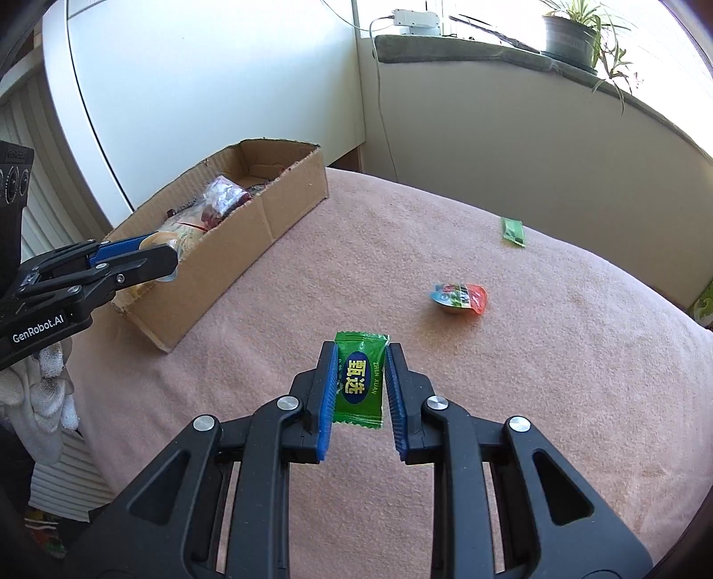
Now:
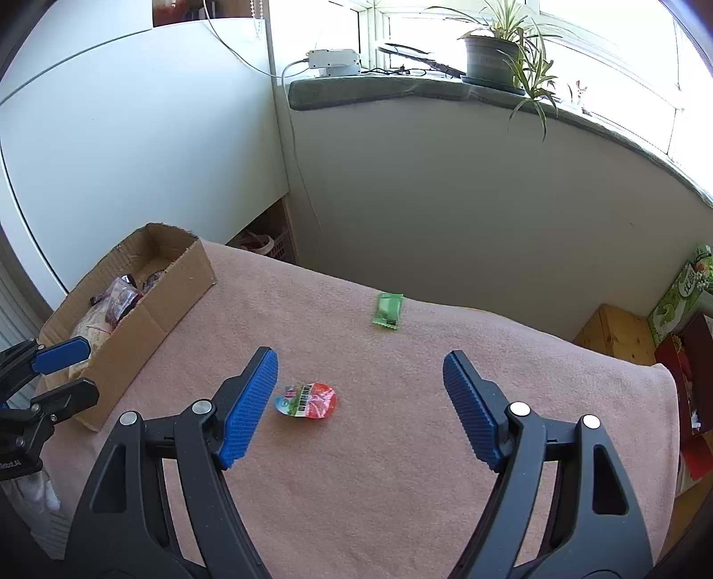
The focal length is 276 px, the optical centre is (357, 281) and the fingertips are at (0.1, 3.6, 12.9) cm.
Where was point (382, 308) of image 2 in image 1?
[509, 228]
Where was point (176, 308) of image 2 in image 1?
[290, 213]
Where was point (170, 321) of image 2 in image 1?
[281, 226]
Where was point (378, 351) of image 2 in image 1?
[513, 263]
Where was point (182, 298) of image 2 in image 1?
[298, 203]
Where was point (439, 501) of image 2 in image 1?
[581, 403]
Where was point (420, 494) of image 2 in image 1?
[566, 395]
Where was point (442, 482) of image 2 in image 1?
[581, 384]
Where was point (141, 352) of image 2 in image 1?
[244, 256]
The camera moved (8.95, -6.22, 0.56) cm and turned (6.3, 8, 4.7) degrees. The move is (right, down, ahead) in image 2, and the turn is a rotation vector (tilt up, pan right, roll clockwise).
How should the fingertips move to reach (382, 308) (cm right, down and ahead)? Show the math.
Match in image 1: (509, 228)
Lens distortion: too large to triangulate
Depth by eye ≈ 26.2 cm
Right of the camera = (x − centre x) × depth / focal length = (382 − 357) × 26.2 / 276 = 2.4 cm
Down from the camera = (y − centre y) × depth / focal length = (308 − 281) × 26.2 / 276 = 2.6 cm
From the fingertips = (right, down, depth) − fingertips = (2.4, 2.6, 26.2) − (0.1, 3.6, 12.9) = (2.3, -1.0, 13.3) cm
Between the fingers? no
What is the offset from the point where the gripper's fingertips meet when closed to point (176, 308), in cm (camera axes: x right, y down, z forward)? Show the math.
Match in image 1: (290, 213)
Lens distortion: too large to triangulate
Depth by eye ≈ 25.2 cm
Right of the camera ≈ -19.8 cm
Down from the camera ≈ 3.0 cm
From the fingertips = (right, down, depth) − fingertips = (-19.8, 3.0, 25.2) − (0.1, 3.6, 12.9) = (-19.9, -0.6, 12.3) cm
Between the fingers? no
